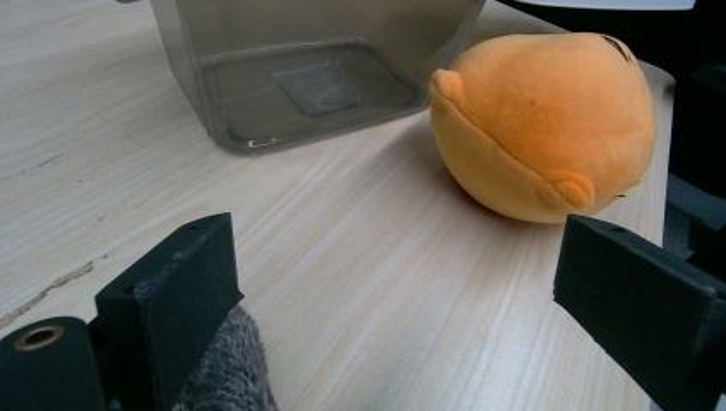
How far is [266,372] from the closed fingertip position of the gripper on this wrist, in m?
0.10

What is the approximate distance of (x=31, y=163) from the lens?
0.707ft

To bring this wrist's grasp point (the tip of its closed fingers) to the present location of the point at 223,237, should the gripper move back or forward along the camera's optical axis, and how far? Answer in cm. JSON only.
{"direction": "back", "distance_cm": 2.7}

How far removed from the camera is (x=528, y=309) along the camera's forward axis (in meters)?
0.21

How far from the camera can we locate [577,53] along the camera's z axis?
0.649ft

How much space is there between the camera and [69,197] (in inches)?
8.07

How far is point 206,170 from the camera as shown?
0.772 ft

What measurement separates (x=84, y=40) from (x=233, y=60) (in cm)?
20.3

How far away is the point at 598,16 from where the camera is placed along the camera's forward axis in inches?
21.28

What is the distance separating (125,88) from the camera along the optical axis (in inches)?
10.80

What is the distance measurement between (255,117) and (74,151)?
113 mm

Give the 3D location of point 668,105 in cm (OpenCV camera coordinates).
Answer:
(34.0, -11.2, 41.0)

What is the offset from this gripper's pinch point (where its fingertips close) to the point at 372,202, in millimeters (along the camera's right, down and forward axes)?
(-4, -9, 128)

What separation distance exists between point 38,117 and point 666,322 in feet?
1.07

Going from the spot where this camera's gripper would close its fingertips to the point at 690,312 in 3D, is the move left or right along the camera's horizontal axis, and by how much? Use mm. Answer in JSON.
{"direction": "right", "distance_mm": 46}

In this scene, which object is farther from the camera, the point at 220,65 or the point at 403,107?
the point at 403,107

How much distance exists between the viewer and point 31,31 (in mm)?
300

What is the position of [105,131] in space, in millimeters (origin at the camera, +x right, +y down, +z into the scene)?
(-169, -49, 242)

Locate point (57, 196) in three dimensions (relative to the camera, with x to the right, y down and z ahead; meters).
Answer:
(-0.170, -0.005, 0.204)

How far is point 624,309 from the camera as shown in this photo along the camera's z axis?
77mm

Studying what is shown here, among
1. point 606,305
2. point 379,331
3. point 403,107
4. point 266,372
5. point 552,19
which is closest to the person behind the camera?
point 606,305

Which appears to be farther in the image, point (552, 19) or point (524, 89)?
point (552, 19)

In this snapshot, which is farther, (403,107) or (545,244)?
(403,107)

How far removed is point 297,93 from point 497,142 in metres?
0.12

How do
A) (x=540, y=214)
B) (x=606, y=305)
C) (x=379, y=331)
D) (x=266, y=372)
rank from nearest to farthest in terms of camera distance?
(x=606, y=305) → (x=266, y=372) → (x=379, y=331) → (x=540, y=214)

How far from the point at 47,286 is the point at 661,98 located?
57.0 cm

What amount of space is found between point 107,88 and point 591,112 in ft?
1.04
